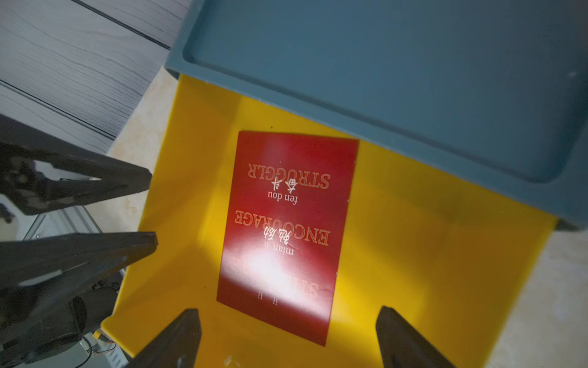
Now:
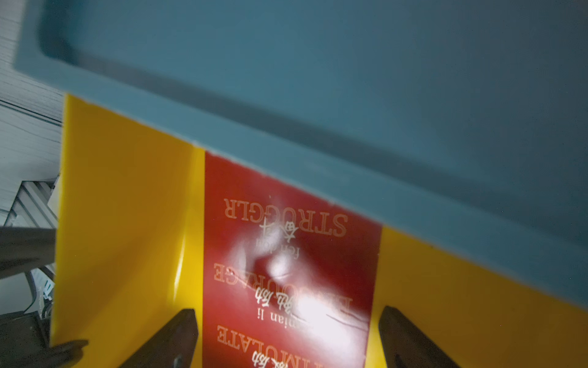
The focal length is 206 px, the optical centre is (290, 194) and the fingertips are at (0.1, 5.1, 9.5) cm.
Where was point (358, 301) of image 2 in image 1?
[334, 233]
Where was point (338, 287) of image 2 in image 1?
[321, 224]
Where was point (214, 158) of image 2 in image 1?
[244, 135]
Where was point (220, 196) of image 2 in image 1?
[246, 162]
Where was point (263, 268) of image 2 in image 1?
[271, 212]
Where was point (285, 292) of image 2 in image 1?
[285, 228]
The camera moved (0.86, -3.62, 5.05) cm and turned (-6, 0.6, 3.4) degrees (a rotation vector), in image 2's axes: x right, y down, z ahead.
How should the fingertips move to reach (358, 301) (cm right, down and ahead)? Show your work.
In image 1: (334, 233)
Lens distortion: small
With the camera's turn undone = (334, 233) rotated by (6, -0.6, -3.4) degrees = (333, 208)
Disparity in y = 208 - 301 = -93 px
Pixels from centre = 208 - 194 = 14 px
Depth = (focal length × move down - pixels from centre × move ahead) / disparity = (206 × (-3.62) - 14 × 5.05) / (-93) = (-745.72 - 70.7) / (-93) = -816.42 / (-93) = 8.8 cm
Right of the camera ≈ 2.9 cm
Down from the camera ≈ 4.2 cm
Offset = (right, down, depth) - fingertips = (2.9, 4.2, 8.8) - (0.1, 5.1, 9.5) = (2.8, -0.9, -0.7) cm
Is that point where the fingertips would close? maybe
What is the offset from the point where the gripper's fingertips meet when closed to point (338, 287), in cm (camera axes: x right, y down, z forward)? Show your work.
In image 1: (321, 224)
Lens distortion: small
With the camera's turn undone = (321, 224) rotated by (6, -0.6, -3.4) degrees = (320, 200)
Disparity in y = 200 - 287 = -87 px
Pixels from centre = 200 - 194 = 6 px
Depth = (focal length × move down - pixels from centre × move ahead) / disparity = (206 × (-3.62) - 6 × 5.05) / (-87) = (-745.72 - 30.3) / (-87) = -776.02 / (-87) = 8.9 cm
Right of the camera ≈ 2.1 cm
Down from the camera ≈ 3.7 cm
Offset = (right, down, depth) - fingertips = (2.1, 3.7, 8.9) - (0.1, 5.1, 9.5) = (2.0, -1.4, -0.6) cm
Is that point where the fingertips would close? maybe
